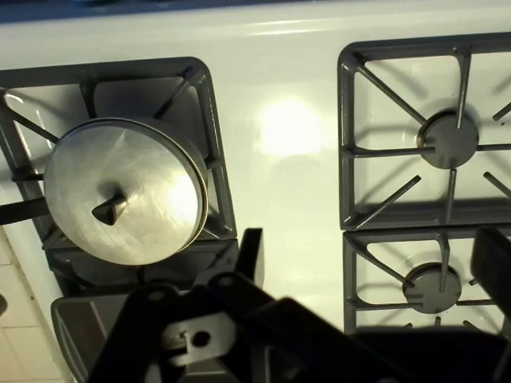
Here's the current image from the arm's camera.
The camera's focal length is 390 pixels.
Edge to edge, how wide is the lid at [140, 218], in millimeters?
159 mm.

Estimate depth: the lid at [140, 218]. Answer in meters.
0.397 m.

